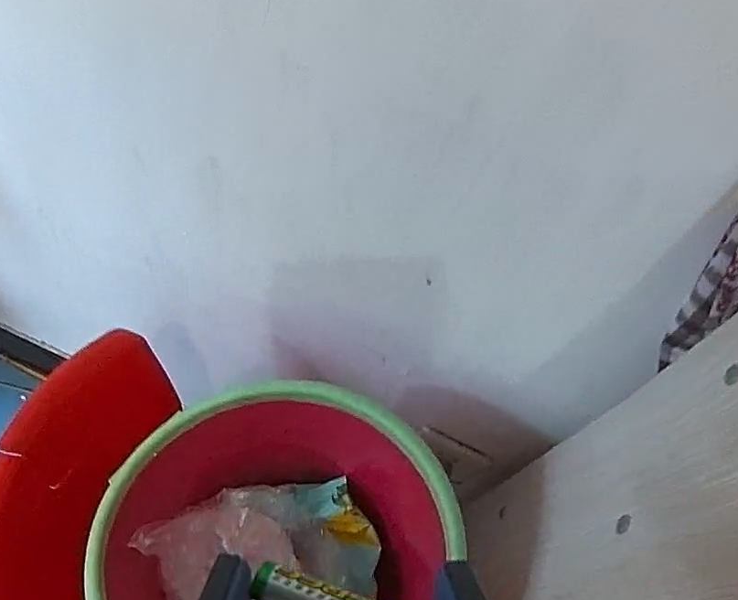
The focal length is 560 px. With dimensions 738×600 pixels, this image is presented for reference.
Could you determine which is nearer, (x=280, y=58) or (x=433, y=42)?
(x=433, y=42)

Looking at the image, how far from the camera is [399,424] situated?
36.4 cm

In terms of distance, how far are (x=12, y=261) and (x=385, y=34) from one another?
1.708 feet

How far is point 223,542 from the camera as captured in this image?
1.334ft

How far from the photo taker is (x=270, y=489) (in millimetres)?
441

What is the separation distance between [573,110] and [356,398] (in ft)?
0.757

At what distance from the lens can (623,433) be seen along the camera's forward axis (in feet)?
1.115

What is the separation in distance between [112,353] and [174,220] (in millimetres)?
115

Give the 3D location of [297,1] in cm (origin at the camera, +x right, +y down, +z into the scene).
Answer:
(-3.3, -15.7, 25.9)

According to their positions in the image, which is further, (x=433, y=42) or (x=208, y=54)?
(x=208, y=54)

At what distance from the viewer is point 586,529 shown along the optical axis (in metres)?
0.324

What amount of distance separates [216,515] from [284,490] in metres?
0.065

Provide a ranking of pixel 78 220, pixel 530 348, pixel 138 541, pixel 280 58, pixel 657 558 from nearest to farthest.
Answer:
pixel 657 558
pixel 280 58
pixel 138 541
pixel 530 348
pixel 78 220

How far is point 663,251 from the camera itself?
0.293 m

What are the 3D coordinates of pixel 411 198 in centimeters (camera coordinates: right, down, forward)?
(2.6, -6.3, 33.8)

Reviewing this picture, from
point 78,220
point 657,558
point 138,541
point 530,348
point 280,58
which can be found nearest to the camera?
point 657,558

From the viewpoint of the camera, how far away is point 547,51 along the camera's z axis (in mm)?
239

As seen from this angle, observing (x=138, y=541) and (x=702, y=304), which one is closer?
(x=702, y=304)

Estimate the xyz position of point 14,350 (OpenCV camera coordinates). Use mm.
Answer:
(-572, 54, 779)

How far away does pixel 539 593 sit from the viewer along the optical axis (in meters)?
0.334

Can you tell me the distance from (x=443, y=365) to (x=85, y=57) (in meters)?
0.358

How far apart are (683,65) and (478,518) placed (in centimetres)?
44.6

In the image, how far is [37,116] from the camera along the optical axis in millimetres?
372
